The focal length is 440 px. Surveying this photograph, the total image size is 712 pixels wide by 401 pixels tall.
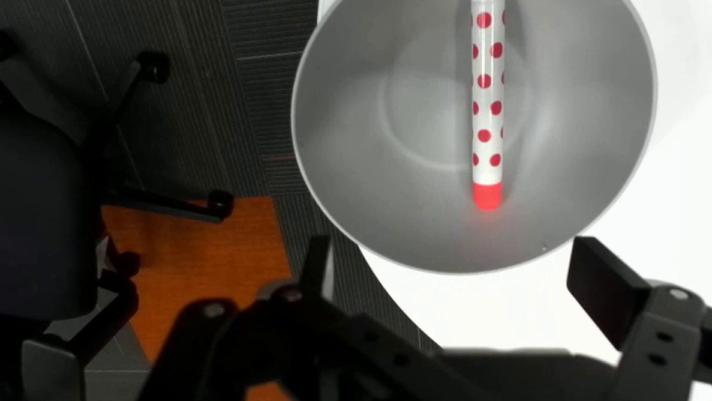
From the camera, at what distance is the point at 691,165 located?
0.278 m

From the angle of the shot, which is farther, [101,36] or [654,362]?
[101,36]

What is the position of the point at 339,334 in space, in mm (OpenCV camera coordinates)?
(-3, 28, 92)

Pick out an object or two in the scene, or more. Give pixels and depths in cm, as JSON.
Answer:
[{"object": "bowl", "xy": [351, 123], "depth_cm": 26.9}, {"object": "marker", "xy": [487, 105], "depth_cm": 25.4}]

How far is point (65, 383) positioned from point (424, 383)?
2.451ft

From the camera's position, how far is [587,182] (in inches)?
9.30

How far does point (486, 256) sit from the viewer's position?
0.257 m

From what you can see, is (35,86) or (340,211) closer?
(340,211)

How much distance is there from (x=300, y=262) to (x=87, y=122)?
25.61 inches

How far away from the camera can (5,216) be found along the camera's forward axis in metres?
0.707

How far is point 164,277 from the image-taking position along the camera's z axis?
4.338ft

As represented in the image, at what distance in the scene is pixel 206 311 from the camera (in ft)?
0.347

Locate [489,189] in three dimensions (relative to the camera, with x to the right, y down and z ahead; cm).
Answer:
(8.4, -0.7, 27.5)

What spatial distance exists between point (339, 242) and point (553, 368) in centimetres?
110.5

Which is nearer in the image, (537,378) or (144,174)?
(537,378)

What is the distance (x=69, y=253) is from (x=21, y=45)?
0.633m

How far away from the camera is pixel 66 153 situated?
2.194 ft

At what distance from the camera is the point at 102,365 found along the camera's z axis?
156.3 centimetres
